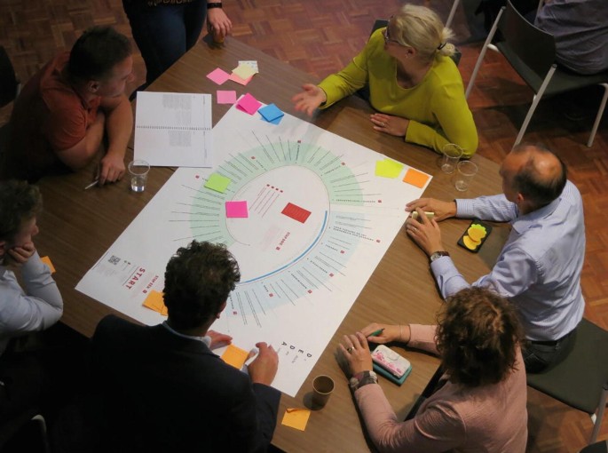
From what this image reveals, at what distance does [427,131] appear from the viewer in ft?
10.0

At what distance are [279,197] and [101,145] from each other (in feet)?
2.71

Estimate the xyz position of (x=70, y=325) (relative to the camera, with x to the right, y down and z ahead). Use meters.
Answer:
(-0.84, 0.36, 2.37)

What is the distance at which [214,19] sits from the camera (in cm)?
336

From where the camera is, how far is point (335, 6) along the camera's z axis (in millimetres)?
5148

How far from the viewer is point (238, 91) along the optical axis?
3.19 meters

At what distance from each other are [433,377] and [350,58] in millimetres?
2889

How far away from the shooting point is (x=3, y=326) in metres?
2.23

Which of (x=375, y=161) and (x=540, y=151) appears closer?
(x=540, y=151)

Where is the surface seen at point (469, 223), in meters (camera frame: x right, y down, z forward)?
(0.71, -0.01, 2.85)

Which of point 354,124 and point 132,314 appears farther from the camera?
point 354,124

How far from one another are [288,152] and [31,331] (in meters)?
1.30

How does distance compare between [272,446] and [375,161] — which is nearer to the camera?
[272,446]

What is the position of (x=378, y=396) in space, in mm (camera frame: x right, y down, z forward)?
(252, 575, 2229)

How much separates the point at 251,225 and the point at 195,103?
0.77 meters

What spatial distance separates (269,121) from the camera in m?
3.08

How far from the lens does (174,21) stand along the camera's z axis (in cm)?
338

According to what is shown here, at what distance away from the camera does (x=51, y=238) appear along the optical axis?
258 centimetres

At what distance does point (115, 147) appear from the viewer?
285cm

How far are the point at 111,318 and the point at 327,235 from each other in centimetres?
99

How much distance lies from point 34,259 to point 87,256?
26cm
